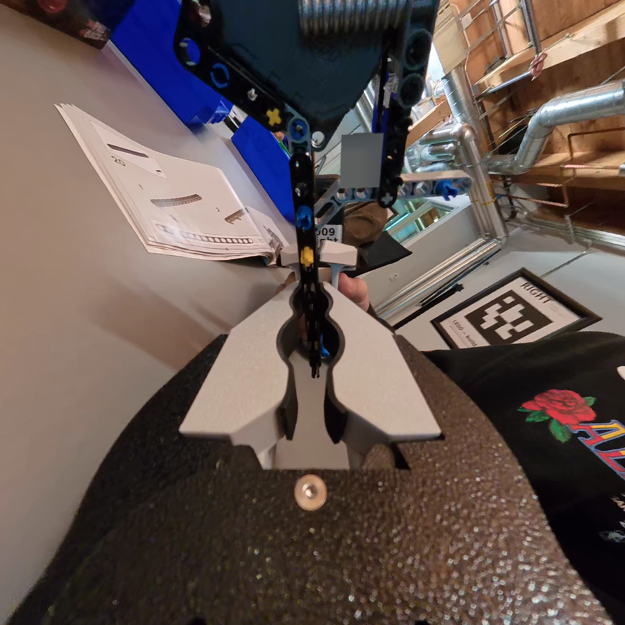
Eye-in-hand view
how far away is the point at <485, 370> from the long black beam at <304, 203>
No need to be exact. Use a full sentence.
The distance separating the long black beam at <304, 203> and the point at <485, 370> is roughly 37 centimetres.
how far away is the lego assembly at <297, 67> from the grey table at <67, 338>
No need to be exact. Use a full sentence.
The distance separating the grey table at <67, 338> and the lego assembly at <297, 67> is roughly 13 centimetres.
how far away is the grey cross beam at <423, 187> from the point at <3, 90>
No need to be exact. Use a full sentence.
The distance separating the point at <3, 90> and the grey cross beam at <423, 187> is roughly 24 centimetres.
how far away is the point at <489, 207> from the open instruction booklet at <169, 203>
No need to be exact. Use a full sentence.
The distance separating the open instruction booklet at <169, 203> and the point at <489, 207> is roughly 417 centimetres.
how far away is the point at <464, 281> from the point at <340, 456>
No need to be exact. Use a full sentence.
The distance separating the point at <340, 456> and the point at <464, 281> is roughly 401 centimetres.
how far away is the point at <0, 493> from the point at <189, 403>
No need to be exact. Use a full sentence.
The distance separating the point at <189, 403> and the point at <0, 493> is roughly 6 centimetres.
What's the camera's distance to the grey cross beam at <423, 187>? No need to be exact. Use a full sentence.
The camera sees the grey cross beam at <423, 187> at a depth of 10 centimetres.
